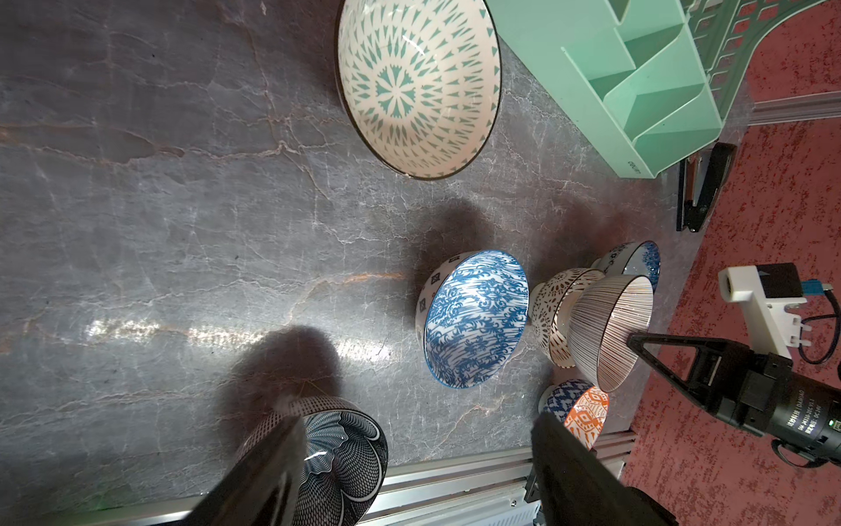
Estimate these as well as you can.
wrist cam: the white lattice bowl at (418, 66) above or below the jaws' center line, how far
(Unit: centimeters) Answer in a sentence.
In gripper coordinates, the vertical delta from the gripper's pointing axis to the white lattice bowl at (418, 66) is 11.0 centimetres up.
Is the blue-white patterned bowl at (471, 309) less than 30 centimetres away from the gripper tips or not? Answer yes or no.
yes
Estimate how much forward motion is left before the fingertips draw level with the white lattice bowl at (418, 66). (Unit: centimeters) Answer in a sentence.
Only counting the approach direction, the white lattice bowl at (418, 66) is forward of the fingertip plane by 19.9 centimetres.
